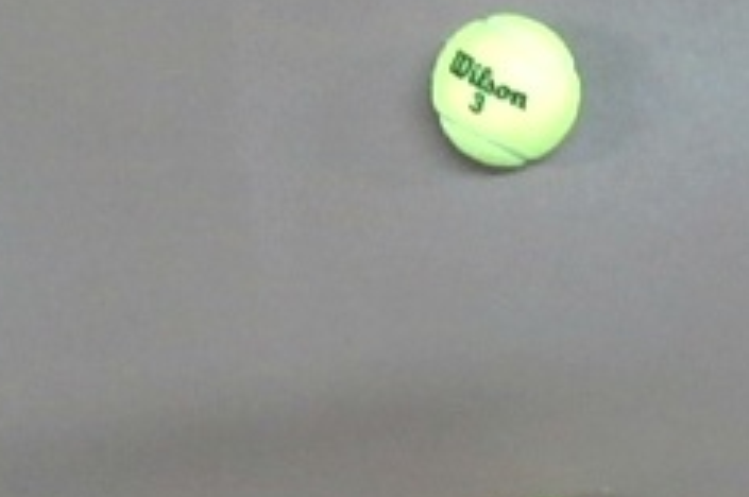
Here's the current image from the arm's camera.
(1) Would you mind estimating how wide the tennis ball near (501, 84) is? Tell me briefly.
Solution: About 65 mm.
